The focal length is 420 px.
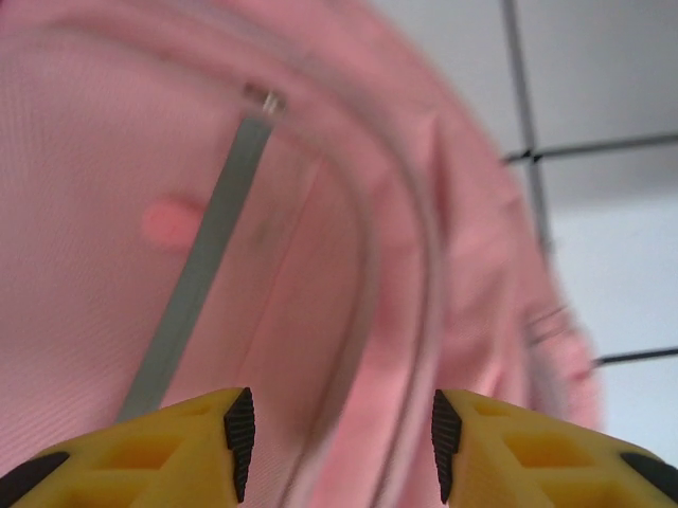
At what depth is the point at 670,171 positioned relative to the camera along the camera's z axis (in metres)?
0.199

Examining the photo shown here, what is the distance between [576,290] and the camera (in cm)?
19.6

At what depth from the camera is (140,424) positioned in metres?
0.072

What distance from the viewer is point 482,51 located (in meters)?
0.201

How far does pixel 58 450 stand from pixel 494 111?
206mm

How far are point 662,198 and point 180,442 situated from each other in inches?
9.06

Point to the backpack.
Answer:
[159,212]

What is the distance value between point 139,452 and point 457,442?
5.7 centimetres

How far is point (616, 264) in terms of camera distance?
19.7cm

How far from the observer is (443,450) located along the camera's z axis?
0.284 ft

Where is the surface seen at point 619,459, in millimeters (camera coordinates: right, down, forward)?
(42, 30, 62)

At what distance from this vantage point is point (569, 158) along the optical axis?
0.199m

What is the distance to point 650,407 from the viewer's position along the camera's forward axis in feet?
0.634

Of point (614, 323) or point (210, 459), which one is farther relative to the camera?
point (614, 323)

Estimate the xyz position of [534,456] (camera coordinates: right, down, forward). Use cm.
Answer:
(3.5, 3.5, 7.3)
